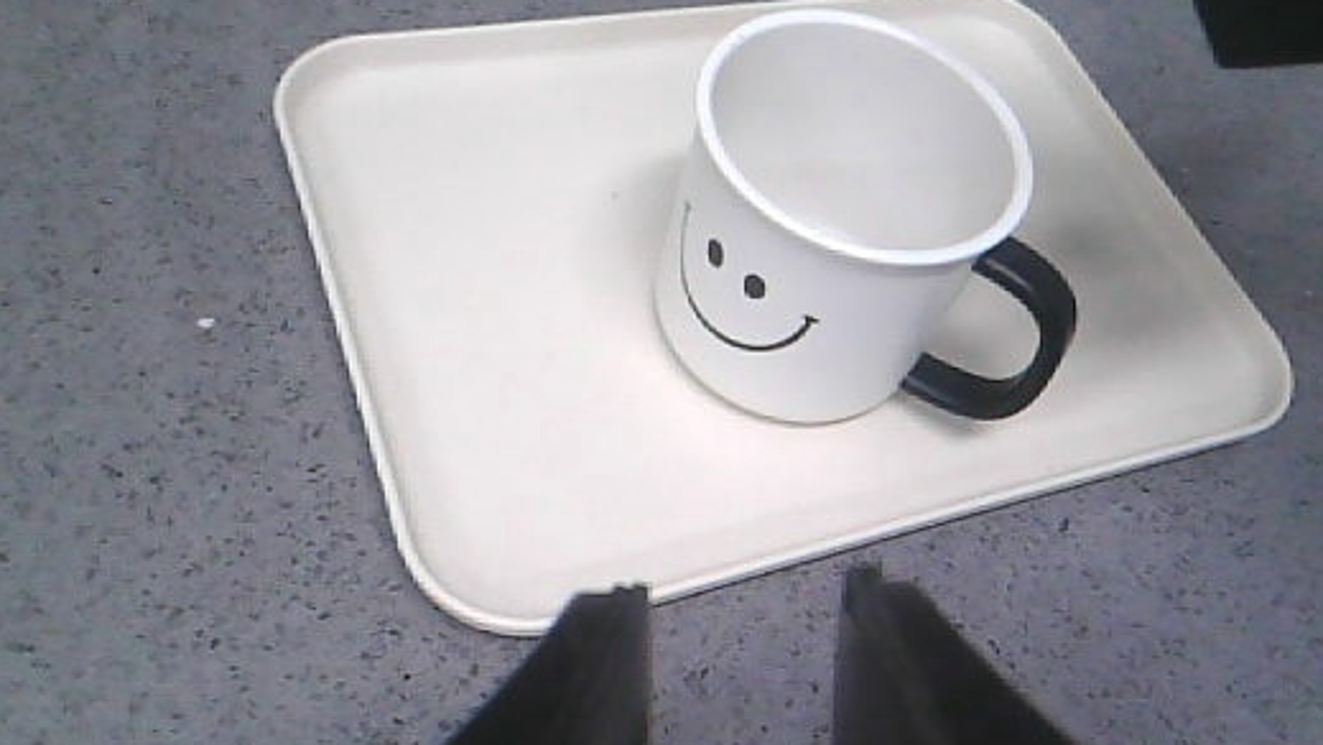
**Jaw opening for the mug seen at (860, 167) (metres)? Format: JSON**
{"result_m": 0.092}

